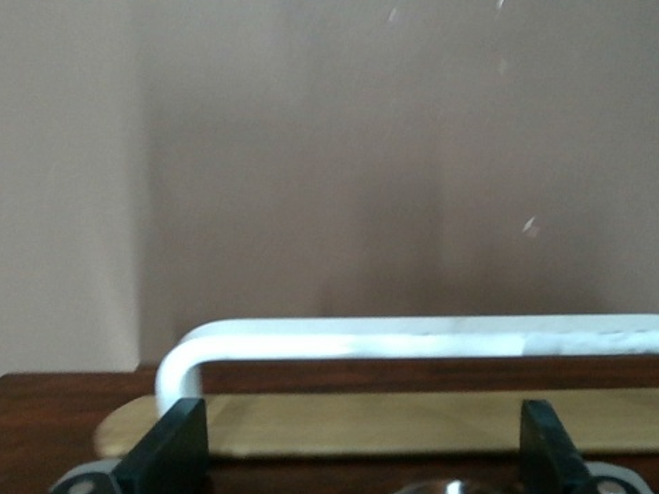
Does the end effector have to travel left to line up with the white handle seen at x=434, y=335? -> no
